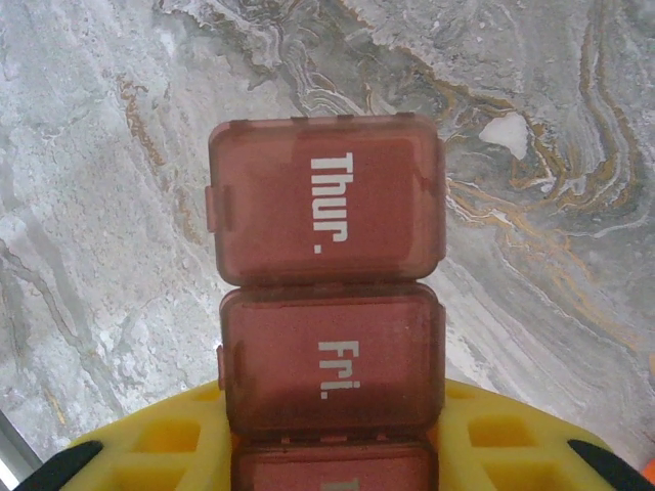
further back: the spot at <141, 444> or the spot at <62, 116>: the spot at <62, 116>
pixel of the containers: <328, 297>
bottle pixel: not in view
